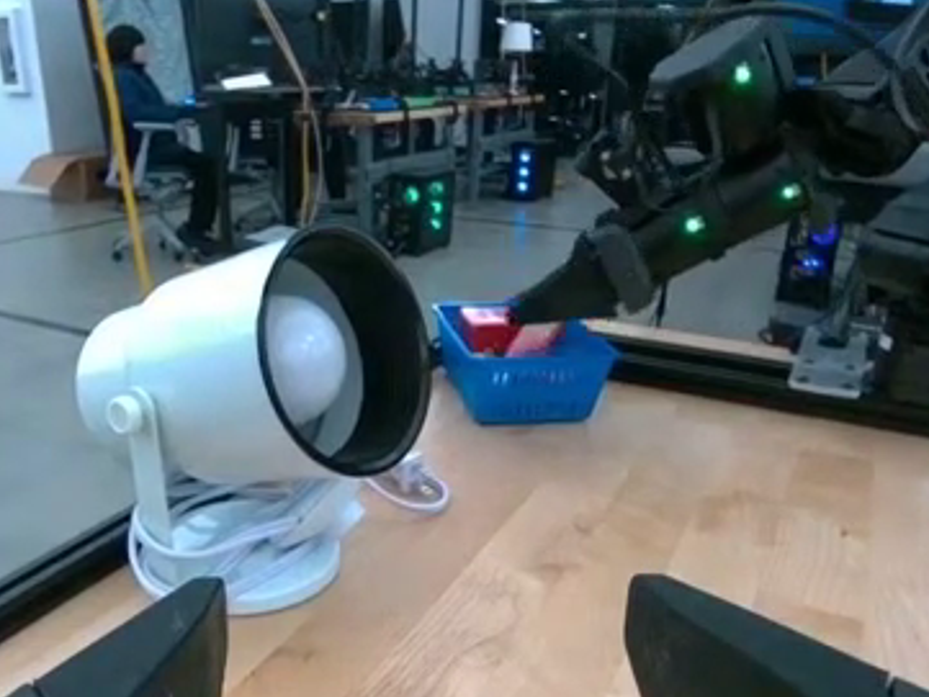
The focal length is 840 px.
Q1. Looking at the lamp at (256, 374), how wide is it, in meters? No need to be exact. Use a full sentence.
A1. Width-wise, the lamp at (256, 374) comes in at 0.14 meters.

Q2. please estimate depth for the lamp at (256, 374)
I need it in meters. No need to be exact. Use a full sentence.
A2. Seen from the camera, the lamp at (256, 374) lies at a depth of 0.32 meters.

